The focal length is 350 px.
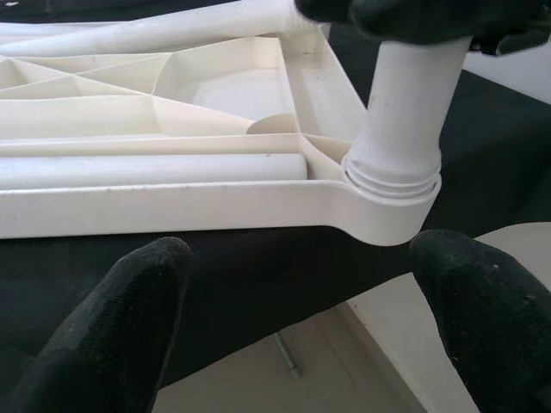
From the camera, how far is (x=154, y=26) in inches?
15.31

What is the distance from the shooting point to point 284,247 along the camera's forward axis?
240 mm

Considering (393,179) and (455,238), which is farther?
(393,179)

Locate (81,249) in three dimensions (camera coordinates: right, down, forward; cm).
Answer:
(-13.0, 2.9, 22.9)

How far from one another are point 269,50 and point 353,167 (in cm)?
25.7

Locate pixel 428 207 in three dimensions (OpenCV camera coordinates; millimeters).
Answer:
(93, 1, 216)

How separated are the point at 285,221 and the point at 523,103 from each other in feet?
1.064

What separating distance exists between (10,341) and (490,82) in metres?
0.517

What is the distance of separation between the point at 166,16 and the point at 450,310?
16.78 inches

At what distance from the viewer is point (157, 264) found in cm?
7.9

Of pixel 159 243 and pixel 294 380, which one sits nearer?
pixel 159 243

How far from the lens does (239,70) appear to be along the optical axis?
1.352 ft

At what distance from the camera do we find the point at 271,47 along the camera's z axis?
0.403 meters

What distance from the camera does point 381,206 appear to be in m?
0.206

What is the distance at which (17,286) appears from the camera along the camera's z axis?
0.707ft

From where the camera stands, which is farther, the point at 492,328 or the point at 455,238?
the point at 455,238

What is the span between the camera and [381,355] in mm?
846
